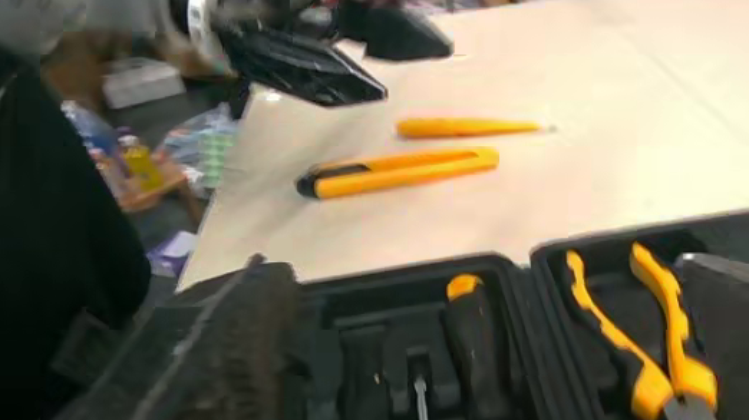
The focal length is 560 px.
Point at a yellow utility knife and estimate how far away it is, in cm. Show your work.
Pixel: (398, 171)
Opposite edges: (297, 187), (498, 155)
Span in pixels = sqrt((498 - 297)^2 + (187 - 155)^2) = 204 px
Real span: about 14.1 cm
Depth = focal length * real span / span in pixels = 560 * 14.1 / 204 = 38.7 cm
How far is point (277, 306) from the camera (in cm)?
9.2
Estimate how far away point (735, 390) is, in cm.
8.3
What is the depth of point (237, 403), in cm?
6.9
